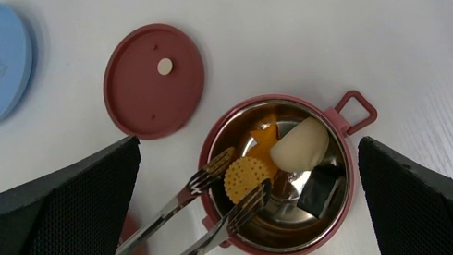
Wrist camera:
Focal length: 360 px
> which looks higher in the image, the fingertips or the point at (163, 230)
The fingertips are higher in the image.
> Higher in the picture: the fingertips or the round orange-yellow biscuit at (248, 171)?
In the picture, the fingertips appear higher than the round orange-yellow biscuit at (248, 171).
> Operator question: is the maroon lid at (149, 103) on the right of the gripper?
no
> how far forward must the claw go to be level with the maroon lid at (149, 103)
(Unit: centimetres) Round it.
Approx. 20 centimetres.
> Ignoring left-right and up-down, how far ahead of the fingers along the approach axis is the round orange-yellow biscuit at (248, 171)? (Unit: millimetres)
Around 81 millimetres to go.
